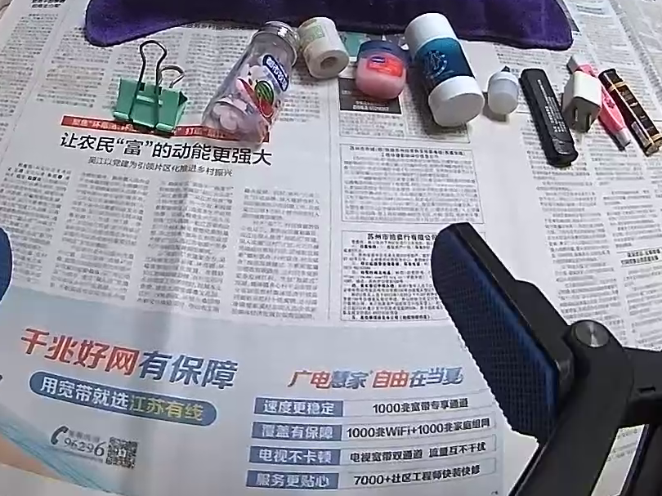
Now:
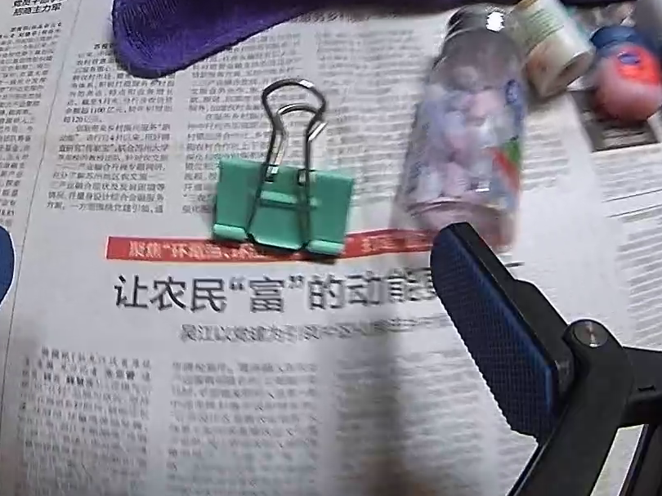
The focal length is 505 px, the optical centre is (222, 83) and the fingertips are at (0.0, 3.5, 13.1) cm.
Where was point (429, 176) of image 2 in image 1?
[220, 101]
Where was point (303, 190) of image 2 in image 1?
[156, 96]
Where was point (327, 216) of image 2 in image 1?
[166, 111]
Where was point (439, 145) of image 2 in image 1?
[231, 89]
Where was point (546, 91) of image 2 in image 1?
[316, 74]
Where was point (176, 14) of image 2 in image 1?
[119, 15]
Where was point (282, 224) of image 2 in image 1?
[146, 113]
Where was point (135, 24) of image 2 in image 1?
[97, 18]
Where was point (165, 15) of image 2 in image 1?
[113, 15]
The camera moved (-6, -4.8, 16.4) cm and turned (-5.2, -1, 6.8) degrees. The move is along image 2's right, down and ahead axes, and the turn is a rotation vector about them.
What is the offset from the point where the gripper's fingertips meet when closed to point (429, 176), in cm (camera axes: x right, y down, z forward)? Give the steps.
In image 1: (220, 101)
Lens distortion: too large to triangulate
Estimated depth ~ 13.8 cm
Right of the camera ~ 6.1 cm
Down from the camera ~ 2.7 cm
From the fingertips = (right, down, depth) - fingertips = (6.1, 2.7, 13.8) - (0.0, 3.5, 13.1) = (6.1, -0.8, 0.7) cm
Between the fingers? no
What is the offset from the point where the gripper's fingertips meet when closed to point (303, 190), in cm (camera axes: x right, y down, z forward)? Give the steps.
In image 1: (156, 96)
Lens distortion: small
Corrected for the turn = (156, 96) rotated by (5.2, 1, -6.8) degrees = (164, 57)
Disparity in x = 164 - 303 = -139 px
Pixels from centre = 164 - 222 = -58 px
Depth = (focal length * move right - pixels from centre * move ahead) / disparity = (505 * (-6) - (-58) * 16.4) / (-139) = (-3030 - (-951.2)) / (-139) = -2078.8 / (-139) = 15.0 cm
Right of the camera = (x - centre x) * depth / focal length = (303 - 222) * 15.0 / 505 = 2.4 cm
Down from the camera = (y - centre y) * depth / focal length = (190 - 83) * 15.0 / 505 = 3.2 cm
From the fingertips = (right, down, depth) - fingertips = (2.4, 3.2, 15.0) - (0.0, 3.5, 13.1) = (2.4, -0.3, 1.9) cm
Between the fingers? no
